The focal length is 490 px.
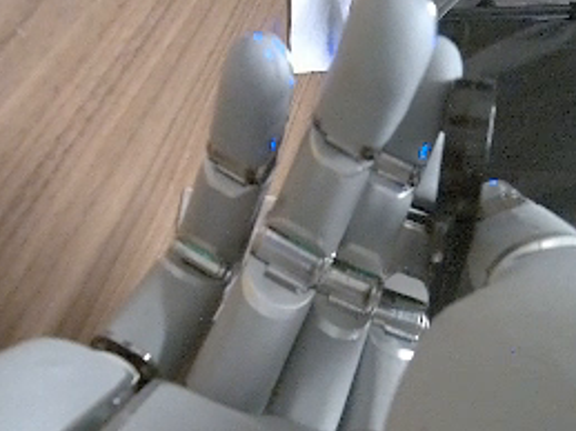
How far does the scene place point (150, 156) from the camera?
0.694 ft

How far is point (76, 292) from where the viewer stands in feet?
0.577

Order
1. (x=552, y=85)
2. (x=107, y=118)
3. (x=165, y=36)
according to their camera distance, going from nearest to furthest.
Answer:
1. (x=107, y=118)
2. (x=165, y=36)
3. (x=552, y=85)

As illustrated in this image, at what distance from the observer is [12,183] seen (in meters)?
0.153

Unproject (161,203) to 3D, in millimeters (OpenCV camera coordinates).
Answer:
(-53, -3, 219)

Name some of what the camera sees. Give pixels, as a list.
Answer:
- thin dark stem (459, 165)

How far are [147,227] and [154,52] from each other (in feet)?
0.209

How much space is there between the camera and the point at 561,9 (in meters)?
0.950

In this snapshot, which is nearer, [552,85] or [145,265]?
[145,265]

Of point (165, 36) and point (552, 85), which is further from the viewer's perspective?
point (552, 85)

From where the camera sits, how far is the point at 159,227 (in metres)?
0.218

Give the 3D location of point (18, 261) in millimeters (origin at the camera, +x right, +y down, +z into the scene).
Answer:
(-79, 14, 155)

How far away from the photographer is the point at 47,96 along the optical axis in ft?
0.539

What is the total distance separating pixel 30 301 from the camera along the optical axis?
6.24 inches

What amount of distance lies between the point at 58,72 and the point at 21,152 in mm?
28

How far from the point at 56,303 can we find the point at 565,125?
84.1 centimetres

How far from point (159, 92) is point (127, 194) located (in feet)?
0.140

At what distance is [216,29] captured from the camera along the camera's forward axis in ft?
0.844
